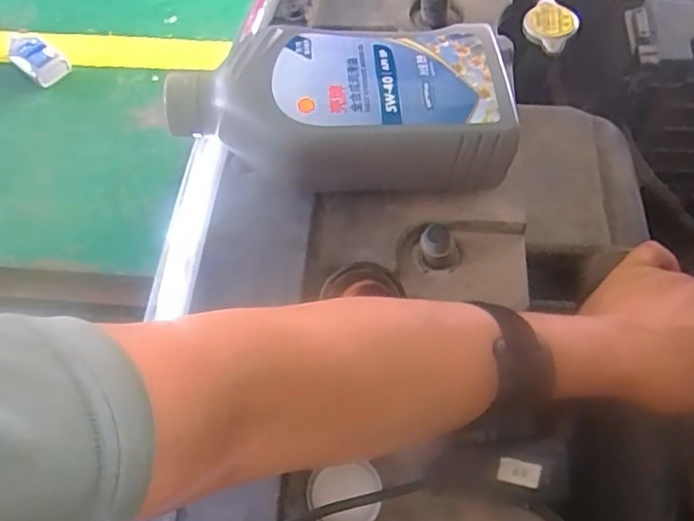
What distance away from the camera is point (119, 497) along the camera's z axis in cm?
20.0

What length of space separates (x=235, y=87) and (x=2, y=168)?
5.018 ft

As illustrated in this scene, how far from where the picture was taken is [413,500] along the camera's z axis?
33.2 centimetres

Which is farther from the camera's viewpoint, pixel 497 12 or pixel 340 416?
pixel 497 12

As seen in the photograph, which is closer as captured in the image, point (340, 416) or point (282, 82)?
point (340, 416)

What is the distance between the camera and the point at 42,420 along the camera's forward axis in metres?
0.184

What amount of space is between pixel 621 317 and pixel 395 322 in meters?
0.174

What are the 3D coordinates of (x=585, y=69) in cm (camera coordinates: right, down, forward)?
(33.7, -26.8, 85.4)

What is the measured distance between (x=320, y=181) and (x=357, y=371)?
0.552 ft

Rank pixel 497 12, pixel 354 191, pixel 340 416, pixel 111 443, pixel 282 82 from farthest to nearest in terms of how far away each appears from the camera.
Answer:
pixel 497 12
pixel 354 191
pixel 282 82
pixel 340 416
pixel 111 443

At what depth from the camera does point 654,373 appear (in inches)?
13.69

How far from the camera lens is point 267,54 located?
0.372 m

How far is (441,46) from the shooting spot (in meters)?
0.393

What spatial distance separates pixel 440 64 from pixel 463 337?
184mm

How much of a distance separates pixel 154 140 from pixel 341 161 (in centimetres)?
136.9

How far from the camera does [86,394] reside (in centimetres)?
19.6

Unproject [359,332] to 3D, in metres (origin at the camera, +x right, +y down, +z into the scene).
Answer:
(0.005, 0.032, 0.267)

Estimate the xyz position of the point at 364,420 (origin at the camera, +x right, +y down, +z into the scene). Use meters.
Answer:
(0.008, 0.070, 0.266)

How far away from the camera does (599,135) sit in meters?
0.491

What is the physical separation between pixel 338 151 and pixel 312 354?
163 mm

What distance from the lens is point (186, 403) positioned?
8.73 inches

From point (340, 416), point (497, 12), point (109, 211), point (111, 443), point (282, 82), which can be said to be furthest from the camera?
point (109, 211)

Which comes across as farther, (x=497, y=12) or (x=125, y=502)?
(x=497, y=12)
